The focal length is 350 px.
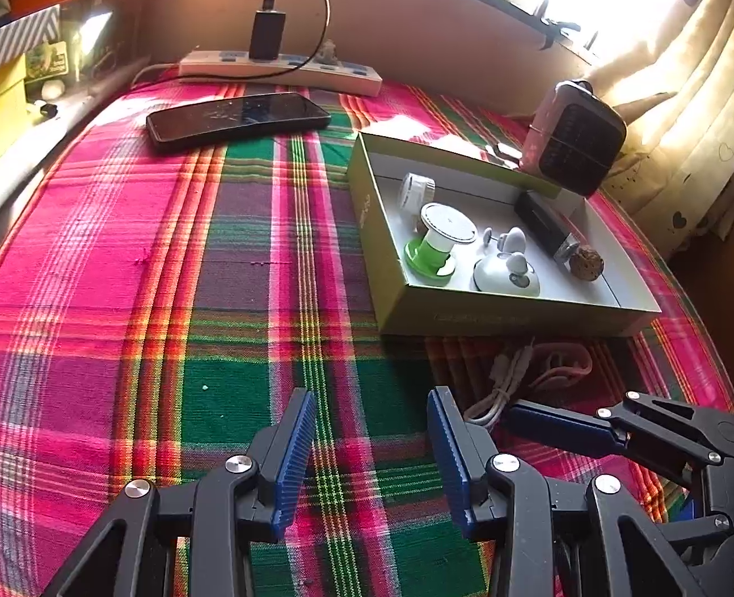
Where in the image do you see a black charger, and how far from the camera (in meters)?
(266, 34), 0.320 meters

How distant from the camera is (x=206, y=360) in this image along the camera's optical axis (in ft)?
0.446

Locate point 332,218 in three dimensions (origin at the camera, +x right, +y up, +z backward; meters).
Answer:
(-0.022, 0.050, -0.215)

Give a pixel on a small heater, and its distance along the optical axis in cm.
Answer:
[577, 143], 31.6 cm

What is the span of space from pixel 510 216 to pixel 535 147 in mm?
133

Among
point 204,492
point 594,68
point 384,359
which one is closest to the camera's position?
point 204,492

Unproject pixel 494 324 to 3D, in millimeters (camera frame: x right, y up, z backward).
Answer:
(66, -13, -173)

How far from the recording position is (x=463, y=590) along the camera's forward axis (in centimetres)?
10.0

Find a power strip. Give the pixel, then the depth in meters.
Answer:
(279, 70), 0.344 meters

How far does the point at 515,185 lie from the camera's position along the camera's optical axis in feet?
0.919

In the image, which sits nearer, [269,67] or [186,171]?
[186,171]

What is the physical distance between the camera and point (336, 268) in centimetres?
18.8

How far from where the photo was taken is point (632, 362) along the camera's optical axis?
0.716ft

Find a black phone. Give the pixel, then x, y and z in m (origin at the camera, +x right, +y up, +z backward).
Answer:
(239, 120), at (-0.106, 0.148, -0.249)

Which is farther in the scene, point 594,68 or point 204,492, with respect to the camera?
point 594,68

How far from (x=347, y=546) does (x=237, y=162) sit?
242 mm

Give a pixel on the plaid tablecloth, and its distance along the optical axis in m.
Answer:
(234, 331), 0.149 m

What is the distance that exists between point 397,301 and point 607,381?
170 millimetres

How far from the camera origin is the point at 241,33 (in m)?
0.411

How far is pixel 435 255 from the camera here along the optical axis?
7.72 inches

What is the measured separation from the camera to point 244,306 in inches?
6.24

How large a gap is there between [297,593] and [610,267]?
33.6 cm
